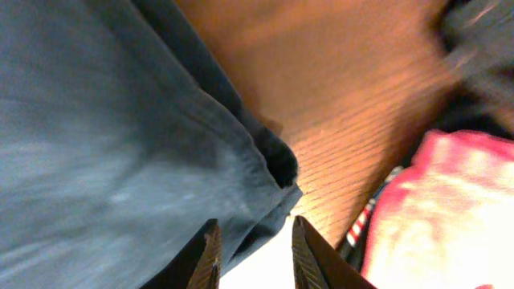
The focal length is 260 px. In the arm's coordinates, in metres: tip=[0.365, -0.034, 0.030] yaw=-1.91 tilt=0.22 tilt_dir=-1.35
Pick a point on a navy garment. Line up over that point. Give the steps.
Navy garment: pixel (140, 156)
Spot straight below the gripper: (239, 185)
Offset right in the picture ≈ -0.047 m
Offset up in the picture ≈ 0.018 m
Picture right, in the arm's axes = (cos(yaw), sin(yaw)) = (cos(-1.91), sin(-1.91)) = (-0.333, -0.943)
Picture up, in the arm's axes = (-sin(yaw), cos(yaw)) = (0.943, -0.333)
Move = offset right · picture right + offset up · picture up = -0.047 · (-0.333, -0.943) + 0.018 · (0.943, -0.333) = (0.033, 0.038) m
Target = tip + move = (0.365, -0.034) + (0.033, 0.038) = (0.398, 0.004) m
Distance to move = √(0.033² + 0.038²) = 0.050 m
Already lined up (within 0.02 m)? 0.050 ≥ 0.02, so no
